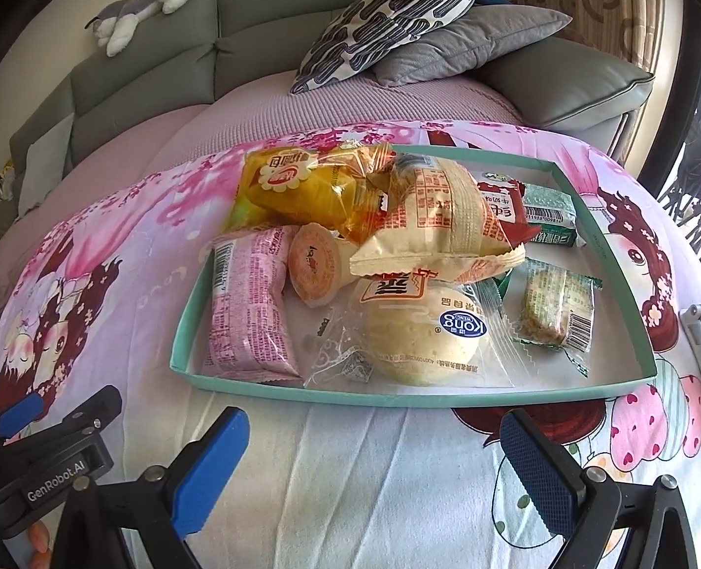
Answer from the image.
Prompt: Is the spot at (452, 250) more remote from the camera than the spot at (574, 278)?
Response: No.

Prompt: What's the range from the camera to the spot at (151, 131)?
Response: 66.8 centimetres.

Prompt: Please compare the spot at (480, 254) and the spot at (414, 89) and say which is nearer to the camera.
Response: The spot at (480, 254).

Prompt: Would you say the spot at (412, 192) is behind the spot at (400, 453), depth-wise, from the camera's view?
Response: No.

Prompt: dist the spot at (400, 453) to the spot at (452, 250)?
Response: 10.1 centimetres.

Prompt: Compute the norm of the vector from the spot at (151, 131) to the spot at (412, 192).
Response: 93.6 centimetres.

